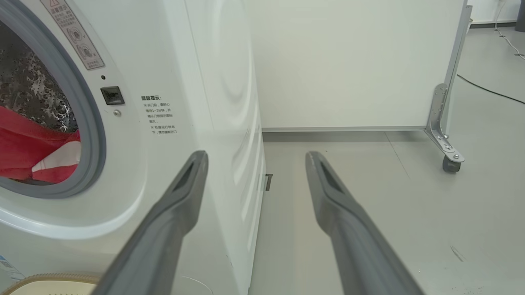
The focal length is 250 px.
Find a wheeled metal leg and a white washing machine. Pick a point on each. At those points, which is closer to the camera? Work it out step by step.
Wheeled metal leg: at (453, 159), depth ≈ 74.0 cm
White washing machine: at (125, 19), depth ≈ 22.3 cm
Depths: 22.3 < 74.0
Answer: white washing machine
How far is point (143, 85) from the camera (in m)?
0.253
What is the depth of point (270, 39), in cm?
79.5
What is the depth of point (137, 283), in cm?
5.8
